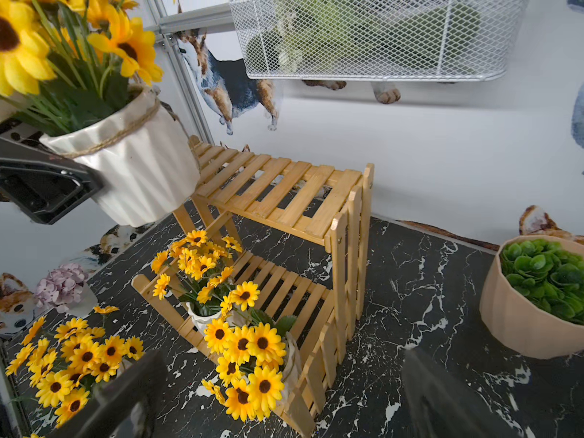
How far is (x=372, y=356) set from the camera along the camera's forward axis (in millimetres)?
402

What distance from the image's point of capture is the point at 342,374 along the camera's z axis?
1.279ft

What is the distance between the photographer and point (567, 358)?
0.364 metres

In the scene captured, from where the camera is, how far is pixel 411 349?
0.083m

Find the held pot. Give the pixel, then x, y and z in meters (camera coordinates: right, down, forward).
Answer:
[138,164], at (-0.118, -0.039, 0.183)

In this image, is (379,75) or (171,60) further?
(171,60)

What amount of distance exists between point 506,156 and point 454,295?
0.238 metres

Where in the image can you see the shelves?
[274, 181]

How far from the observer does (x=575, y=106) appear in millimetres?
351

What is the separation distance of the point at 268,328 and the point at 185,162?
182mm

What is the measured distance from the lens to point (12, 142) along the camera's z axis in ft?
0.549

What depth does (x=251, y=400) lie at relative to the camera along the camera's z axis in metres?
0.236

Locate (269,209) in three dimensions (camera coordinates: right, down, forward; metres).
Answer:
(-0.025, -0.009, 0.257)

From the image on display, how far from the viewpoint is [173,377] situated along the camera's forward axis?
42.4cm

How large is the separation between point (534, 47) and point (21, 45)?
530mm

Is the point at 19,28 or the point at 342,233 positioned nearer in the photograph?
the point at 19,28

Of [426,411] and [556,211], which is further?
[556,211]

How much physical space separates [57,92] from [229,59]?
0.573 metres

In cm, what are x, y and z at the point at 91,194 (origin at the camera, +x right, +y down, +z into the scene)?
(-15.7, -1.8, 18.6)
